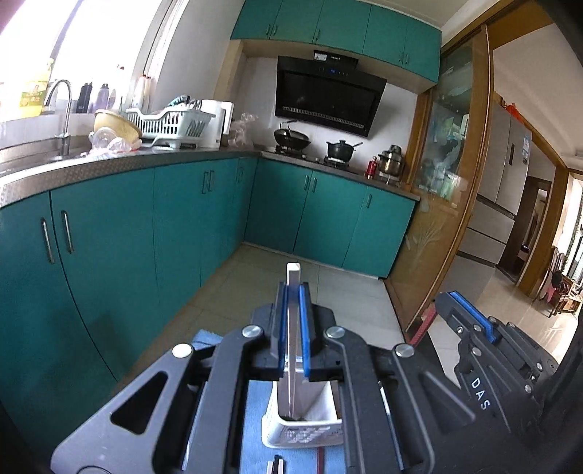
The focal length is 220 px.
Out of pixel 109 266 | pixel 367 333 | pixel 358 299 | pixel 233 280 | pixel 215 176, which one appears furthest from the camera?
pixel 358 299

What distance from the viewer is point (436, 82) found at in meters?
1.268

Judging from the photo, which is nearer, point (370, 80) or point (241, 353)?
point (241, 353)

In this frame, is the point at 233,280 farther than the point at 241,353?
Yes

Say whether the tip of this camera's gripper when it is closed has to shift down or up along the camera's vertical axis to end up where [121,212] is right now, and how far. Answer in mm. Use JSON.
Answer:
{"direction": "up", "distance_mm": 90}

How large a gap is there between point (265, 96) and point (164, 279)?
1.890 meters

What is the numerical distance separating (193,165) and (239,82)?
1567 millimetres

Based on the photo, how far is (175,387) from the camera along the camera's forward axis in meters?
0.047

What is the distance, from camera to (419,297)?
121.1 cm

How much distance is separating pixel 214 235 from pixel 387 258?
136.9cm

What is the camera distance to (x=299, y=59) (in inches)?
55.75

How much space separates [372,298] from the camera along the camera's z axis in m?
1.564

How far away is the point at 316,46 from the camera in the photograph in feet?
4.428

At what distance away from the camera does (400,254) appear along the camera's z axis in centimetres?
170.2

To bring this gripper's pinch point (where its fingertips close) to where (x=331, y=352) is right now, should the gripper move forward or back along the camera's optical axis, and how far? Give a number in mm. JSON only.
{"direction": "back", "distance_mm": 57}

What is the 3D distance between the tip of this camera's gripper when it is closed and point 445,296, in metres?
0.121

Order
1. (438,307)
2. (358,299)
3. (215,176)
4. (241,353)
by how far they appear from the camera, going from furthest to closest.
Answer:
(358,299)
(215,176)
(438,307)
(241,353)

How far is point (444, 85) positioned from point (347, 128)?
1.014 meters

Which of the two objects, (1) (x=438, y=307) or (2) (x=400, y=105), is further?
(2) (x=400, y=105)

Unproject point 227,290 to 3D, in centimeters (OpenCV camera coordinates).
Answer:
(-38.9, 35.1, 129.2)

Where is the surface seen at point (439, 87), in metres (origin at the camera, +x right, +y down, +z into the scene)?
(1.258, -1.233, 1.301)

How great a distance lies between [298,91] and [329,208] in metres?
1.067

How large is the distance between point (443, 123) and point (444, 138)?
0.492ft

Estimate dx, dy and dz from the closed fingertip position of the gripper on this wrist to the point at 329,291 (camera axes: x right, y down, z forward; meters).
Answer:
(0.273, 0.385, 1.421)

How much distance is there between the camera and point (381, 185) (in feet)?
5.135

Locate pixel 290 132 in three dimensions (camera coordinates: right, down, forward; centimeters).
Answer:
(-1.0, -80.4, 168.1)

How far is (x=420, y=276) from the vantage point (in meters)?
1.278
